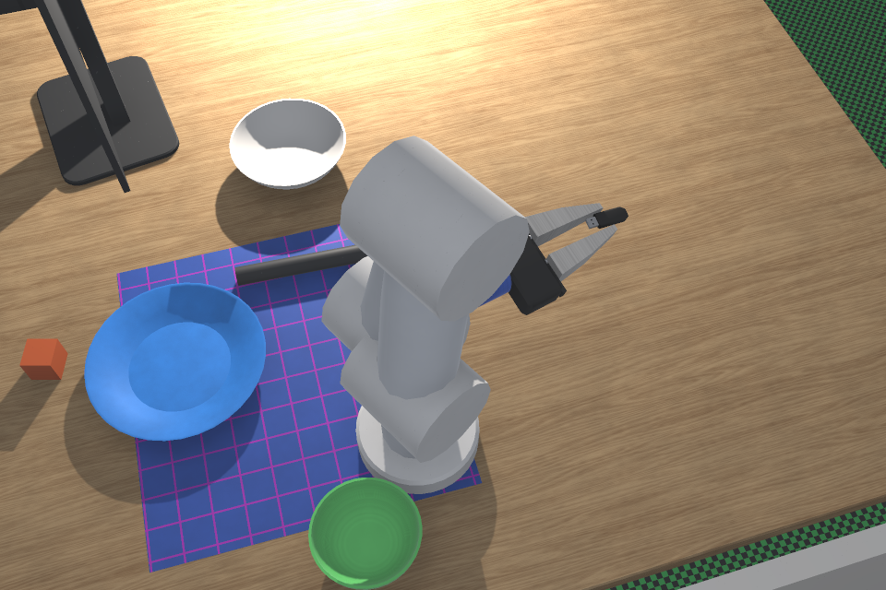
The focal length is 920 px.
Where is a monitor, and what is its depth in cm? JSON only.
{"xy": [125, 116], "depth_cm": 135.3}
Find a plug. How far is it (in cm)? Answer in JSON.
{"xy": [607, 218], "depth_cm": 109.8}
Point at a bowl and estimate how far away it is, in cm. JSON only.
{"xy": [288, 143], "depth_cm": 134.9}
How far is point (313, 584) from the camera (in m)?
1.01
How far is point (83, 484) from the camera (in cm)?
107.4
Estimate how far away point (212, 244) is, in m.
1.26
